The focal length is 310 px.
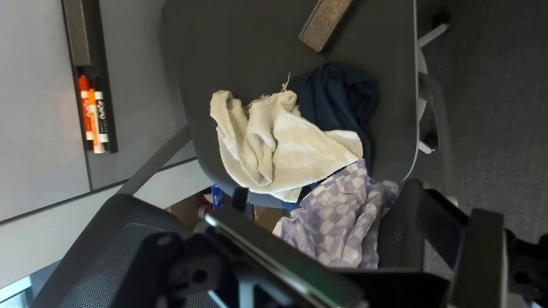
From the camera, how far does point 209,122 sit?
2.232 feet

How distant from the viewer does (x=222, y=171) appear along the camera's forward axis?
68.9 centimetres

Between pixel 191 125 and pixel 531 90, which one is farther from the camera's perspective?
pixel 531 90

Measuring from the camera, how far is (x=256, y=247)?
0.094 m

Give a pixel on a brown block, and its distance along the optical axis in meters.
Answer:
(326, 23), 0.505 meters

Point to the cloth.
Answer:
[338,214]

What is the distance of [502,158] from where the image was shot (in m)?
1.143

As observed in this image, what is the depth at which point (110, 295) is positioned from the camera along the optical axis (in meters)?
0.418

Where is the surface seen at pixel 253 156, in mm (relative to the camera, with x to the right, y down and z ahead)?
(-39, 2, 574)

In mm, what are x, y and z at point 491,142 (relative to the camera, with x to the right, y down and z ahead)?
(789, -49, 1146)

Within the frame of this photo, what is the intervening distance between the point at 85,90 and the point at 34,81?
0.078m

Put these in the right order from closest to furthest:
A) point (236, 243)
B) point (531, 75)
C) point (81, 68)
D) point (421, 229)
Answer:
1. point (236, 243)
2. point (421, 229)
3. point (81, 68)
4. point (531, 75)

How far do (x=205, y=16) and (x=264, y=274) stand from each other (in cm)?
62.8

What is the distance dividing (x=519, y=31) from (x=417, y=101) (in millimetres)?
867

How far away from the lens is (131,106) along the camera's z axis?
70.3cm

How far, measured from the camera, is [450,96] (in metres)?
1.170

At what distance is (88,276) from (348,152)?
0.416 m

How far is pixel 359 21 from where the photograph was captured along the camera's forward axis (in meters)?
0.498

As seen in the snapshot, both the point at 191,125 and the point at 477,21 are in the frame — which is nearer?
the point at 191,125
